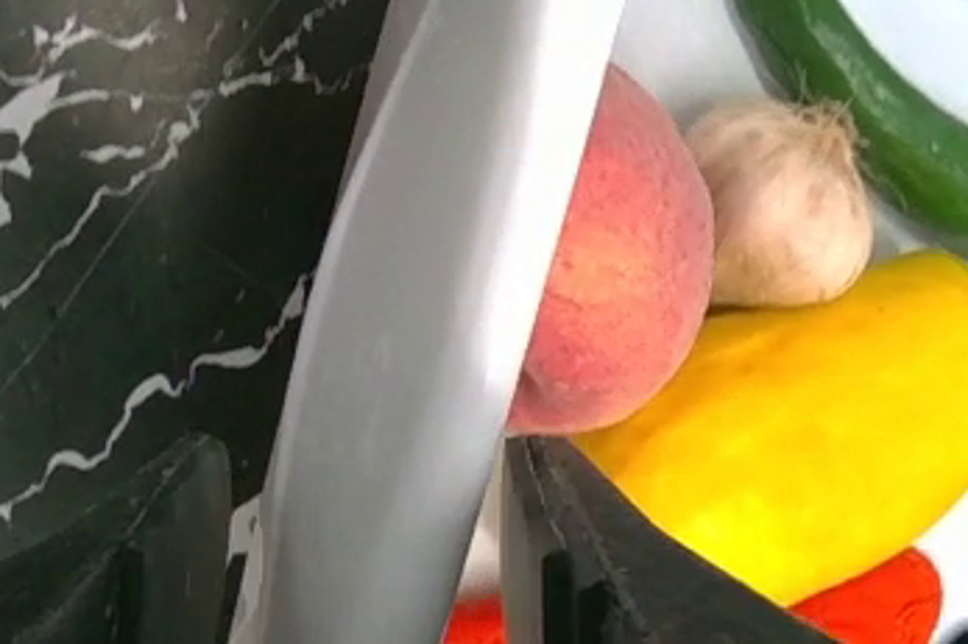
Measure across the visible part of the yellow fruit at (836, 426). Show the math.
Actual size: about 6.3 cm
Opposite edges: (734, 312), (927, 528)
Size in the image = sqrt((927 - 734)^2 + (528 - 312)^2) = 290 px
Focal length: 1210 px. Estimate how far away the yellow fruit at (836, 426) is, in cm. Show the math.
Distance = focal length * actual size / size in the image = 1210 * 6.3 / 290 = 26.3 cm
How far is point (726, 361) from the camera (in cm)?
25.4
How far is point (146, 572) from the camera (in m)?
0.098
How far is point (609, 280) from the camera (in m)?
0.210
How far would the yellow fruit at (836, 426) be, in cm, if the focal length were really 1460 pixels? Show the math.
Distance = focal length * actual size / size in the image = 1460 * 6.3 / 290 = 31.7 cm
